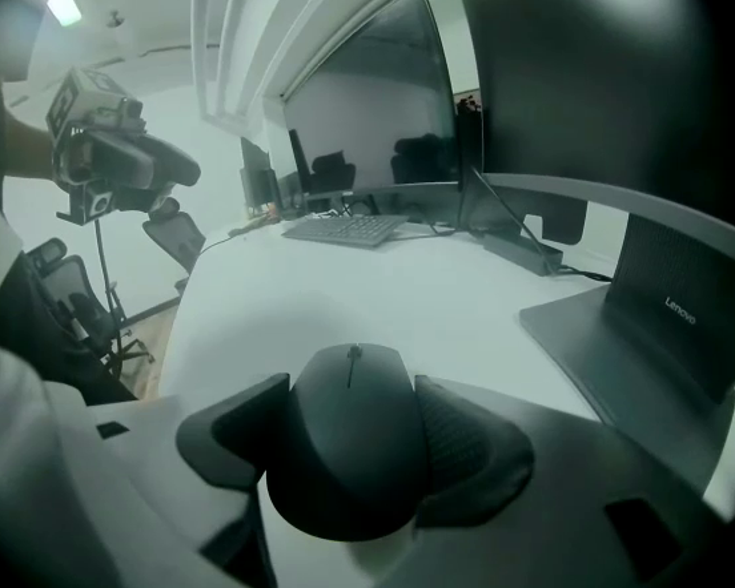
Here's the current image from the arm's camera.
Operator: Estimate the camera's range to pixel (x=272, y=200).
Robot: Pixel (x=272, y=200) lies at roughly 1.014 m from the camera.
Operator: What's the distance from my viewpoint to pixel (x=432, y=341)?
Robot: From the lens, pixel (x=432, y=341) is about 0.178 m away.
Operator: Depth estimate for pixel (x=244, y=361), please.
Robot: The distance from the camera to pixel (x=244, y=361) comes out to 0.173 m.
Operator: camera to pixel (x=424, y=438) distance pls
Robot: In this image, the depth of pixel (x=424, y=438) is roughly 0.073 m.
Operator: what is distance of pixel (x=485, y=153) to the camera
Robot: Looking through the camera, pixel (x=485, y=153) is about 0.230 m away.
